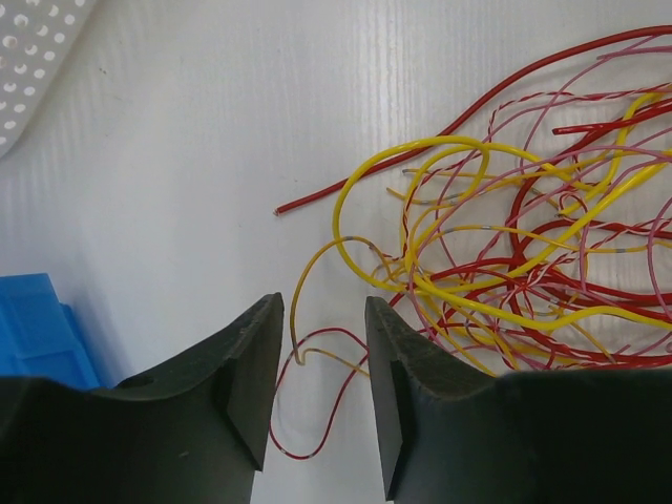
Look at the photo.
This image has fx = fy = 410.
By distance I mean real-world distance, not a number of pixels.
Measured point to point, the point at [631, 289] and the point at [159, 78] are 25.8 centimeters apart.
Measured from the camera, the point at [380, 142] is 19.9 centimeters away.
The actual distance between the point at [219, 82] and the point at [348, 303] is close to 13.4 centimeters.
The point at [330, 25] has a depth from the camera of 20.3 centimeters.
